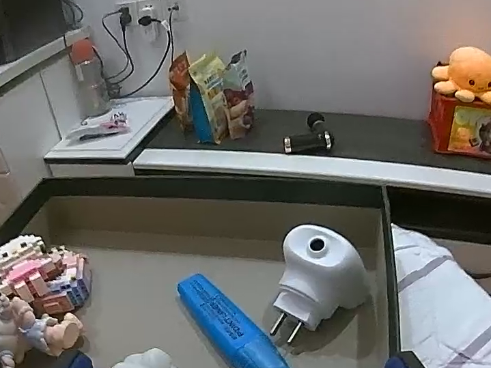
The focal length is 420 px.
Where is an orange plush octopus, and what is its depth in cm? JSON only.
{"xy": [473, 74], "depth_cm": 84.7}
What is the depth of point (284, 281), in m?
0.24
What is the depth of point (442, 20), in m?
0.95
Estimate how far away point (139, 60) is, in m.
1.28
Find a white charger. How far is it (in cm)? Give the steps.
Position in the image: (325, 278)
Opposite edges: (317, 327), (332, 230)
Span in the image = sqrt((332 - 317)^2 + (327 - 230)^2) = 98 px
Actual span: about 5.7 cm
Depth = focal length * actual span / span in the image = 420 * 5.7 / 98 = 24.4 cm
